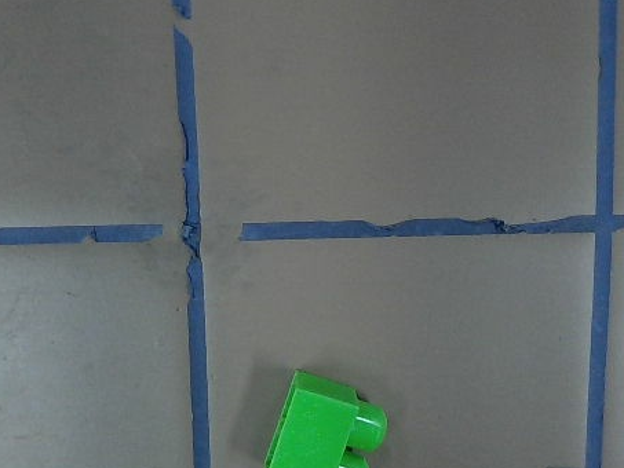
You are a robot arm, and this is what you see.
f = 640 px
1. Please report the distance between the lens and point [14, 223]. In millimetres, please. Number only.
368
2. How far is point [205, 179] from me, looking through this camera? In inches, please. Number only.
14.5
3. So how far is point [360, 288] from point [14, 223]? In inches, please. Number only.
8.1
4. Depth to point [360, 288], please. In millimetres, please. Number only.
376
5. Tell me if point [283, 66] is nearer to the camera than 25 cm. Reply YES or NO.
NO.
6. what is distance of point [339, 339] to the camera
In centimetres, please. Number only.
37.9
